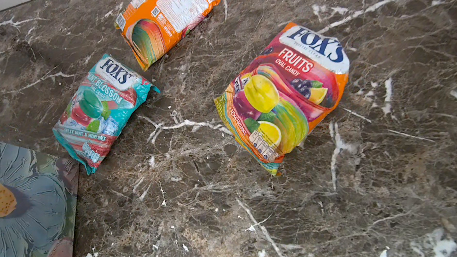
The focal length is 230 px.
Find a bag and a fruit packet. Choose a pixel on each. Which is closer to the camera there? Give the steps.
Bag: pixel (113, 90), depth ≈ 32.0 cm
Fruit packet: pixel (286, 91), depth ≈ 22.2 cm
Compare the depths: 22.2 < 32.0
Closer: fruit packet
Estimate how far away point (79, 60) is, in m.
0.42
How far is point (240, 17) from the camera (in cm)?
32.8
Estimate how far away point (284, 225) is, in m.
0.24
